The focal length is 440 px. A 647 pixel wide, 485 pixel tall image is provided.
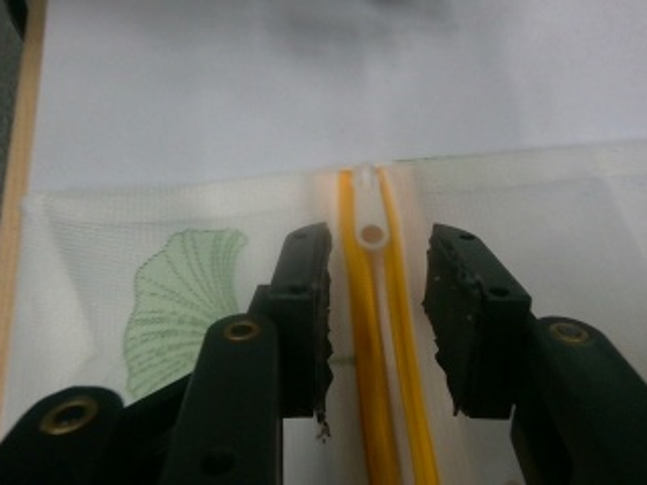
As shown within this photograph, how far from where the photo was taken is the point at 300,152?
136 mm

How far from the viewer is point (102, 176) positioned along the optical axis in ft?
0.430

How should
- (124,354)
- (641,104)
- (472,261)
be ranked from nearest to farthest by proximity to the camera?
(472,261), (124,354), (641,104)

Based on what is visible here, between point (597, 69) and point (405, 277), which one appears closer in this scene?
point (405, 277)

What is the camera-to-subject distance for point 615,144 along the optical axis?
13.7 centimetres

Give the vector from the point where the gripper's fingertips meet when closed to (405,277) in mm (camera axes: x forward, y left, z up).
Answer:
(-9, -7, -2)

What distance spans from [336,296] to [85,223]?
76 mm

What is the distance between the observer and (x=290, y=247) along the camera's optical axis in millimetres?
90

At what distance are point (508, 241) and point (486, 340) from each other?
4.4cm

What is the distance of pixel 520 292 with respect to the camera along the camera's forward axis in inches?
2.85

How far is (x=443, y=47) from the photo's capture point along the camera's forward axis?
0.497ft

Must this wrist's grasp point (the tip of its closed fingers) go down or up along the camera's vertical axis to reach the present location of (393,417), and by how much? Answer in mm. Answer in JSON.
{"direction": "down", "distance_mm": 31}

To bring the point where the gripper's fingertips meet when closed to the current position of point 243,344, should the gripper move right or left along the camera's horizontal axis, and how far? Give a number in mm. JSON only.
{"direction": "left", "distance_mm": 24}

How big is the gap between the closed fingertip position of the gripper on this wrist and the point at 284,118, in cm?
5.9

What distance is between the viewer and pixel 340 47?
0.493 feet

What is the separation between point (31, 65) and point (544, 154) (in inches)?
6.65

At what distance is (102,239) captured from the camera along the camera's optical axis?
0.408 feet

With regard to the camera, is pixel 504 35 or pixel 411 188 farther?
pixel 504 35

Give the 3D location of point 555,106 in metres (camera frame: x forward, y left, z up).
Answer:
(0.143, -0.077, 0.045)

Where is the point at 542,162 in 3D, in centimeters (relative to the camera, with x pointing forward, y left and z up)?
(13.5, -6.8, 2.5)

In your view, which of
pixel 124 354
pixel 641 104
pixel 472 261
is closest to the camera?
pixel 472 261

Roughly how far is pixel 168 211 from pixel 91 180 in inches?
1.00

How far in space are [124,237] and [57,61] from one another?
2.72 inches

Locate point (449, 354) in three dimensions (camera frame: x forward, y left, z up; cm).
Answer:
(8.4, -2.4, -2.2)

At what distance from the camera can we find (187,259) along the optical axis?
0.402 feet

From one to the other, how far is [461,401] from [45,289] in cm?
11.0
